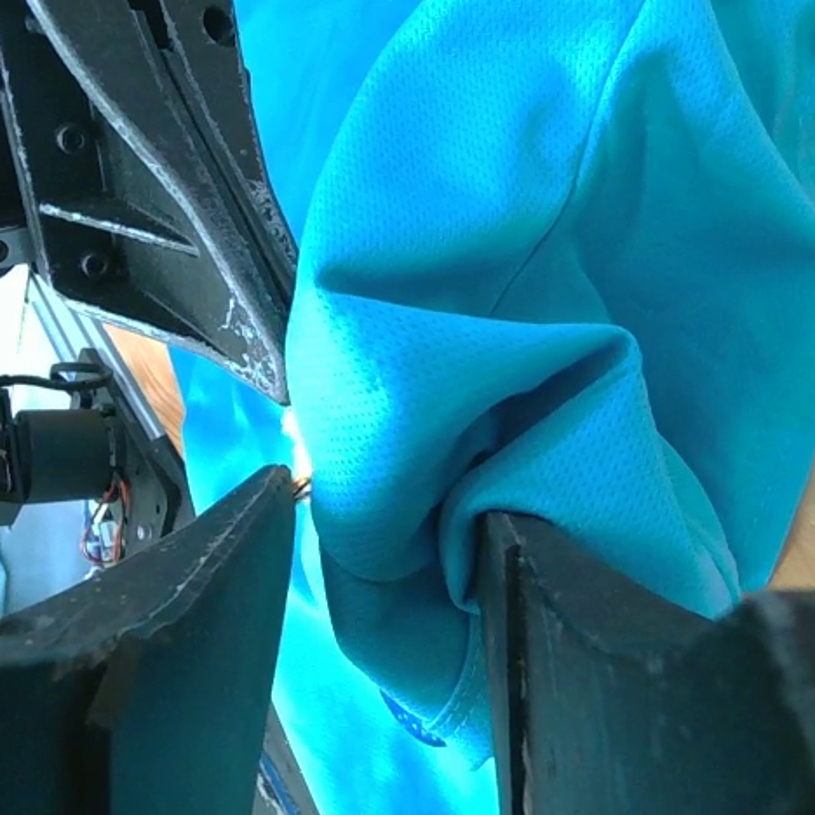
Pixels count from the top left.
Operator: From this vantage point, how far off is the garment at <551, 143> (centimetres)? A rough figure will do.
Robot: roughly 13 cm
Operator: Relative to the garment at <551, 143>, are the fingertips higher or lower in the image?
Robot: lower
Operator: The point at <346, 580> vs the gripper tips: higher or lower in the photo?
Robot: lower
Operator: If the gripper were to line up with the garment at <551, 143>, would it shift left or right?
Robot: right
